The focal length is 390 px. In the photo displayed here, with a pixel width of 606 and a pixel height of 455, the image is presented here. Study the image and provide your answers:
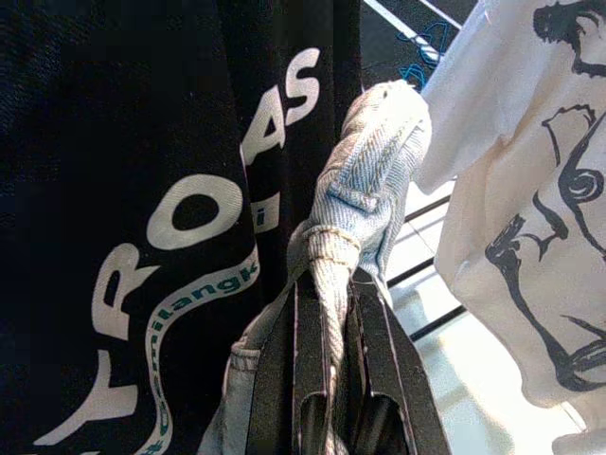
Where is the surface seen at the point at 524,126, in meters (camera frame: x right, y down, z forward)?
(0.241, -0.108, 0.422)

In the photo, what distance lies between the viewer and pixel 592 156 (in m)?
0.35

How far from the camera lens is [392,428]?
0.215 feet

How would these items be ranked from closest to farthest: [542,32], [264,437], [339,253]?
[264,437] → [339,253] → [542,32]

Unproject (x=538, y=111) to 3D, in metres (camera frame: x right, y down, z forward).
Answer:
(0.244, -0.119, 0.400)

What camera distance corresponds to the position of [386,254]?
0.360 ft

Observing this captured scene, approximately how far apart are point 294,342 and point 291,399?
0.45 inches

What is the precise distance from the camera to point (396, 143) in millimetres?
100

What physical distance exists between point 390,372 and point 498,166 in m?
0.46

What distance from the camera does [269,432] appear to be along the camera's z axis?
63 millimetres

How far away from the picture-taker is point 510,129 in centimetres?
43.6

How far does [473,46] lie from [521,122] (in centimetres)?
10.0

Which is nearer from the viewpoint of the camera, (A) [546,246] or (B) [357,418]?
(B) [357,418]

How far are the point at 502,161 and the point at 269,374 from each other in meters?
0.47

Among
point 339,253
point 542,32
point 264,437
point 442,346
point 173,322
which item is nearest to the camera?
point 264,437

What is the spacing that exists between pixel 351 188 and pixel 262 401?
52mm

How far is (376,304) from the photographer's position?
0.274 feet

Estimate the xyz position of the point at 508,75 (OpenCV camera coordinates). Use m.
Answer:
(0.220, -0.162, 0.413)

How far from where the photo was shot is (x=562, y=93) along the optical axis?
369 mm

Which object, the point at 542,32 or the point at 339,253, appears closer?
the point at 339,253

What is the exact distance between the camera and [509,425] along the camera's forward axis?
2.546 feet

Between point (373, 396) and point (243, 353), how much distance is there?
0.05m
